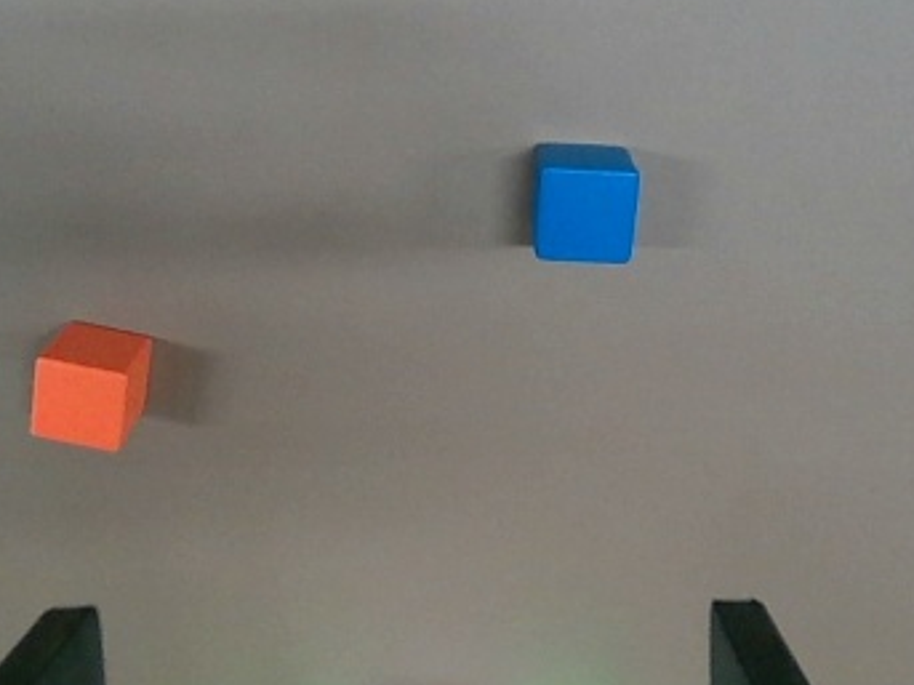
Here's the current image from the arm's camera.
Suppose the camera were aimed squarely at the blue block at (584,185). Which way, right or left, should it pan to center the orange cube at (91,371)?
left
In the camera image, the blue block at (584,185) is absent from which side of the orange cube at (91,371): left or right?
left
